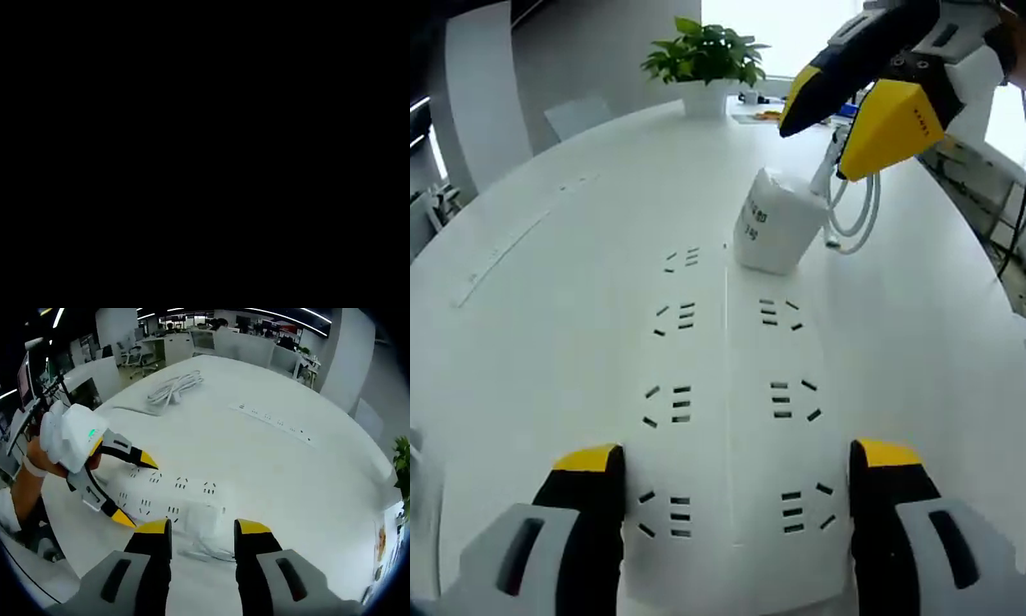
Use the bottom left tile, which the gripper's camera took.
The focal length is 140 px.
Query: Camera-to-charger at [203, 515] range? A rough figure will do.
Result: roughly 195 millimetres
Query: Please identify which of the spot at [234, 401] and the power strip at [170, 491] is nearest the camera.
Result: the power strip at [170, 491]
Query: Could you estimate how far the spot at [206, 531] is from the camera? A rough figure will do.
Result: roughly 192 millimetres
Query: Please determine how far apart the charger at [203, 515] and the power strip at [170, 491] are. A rough figure will do.
Result: roughly 61 millimetres
Query: Report the depth value at the spot at [116, 470]. A rough figure will do.
Result: roughly 227 millimetres
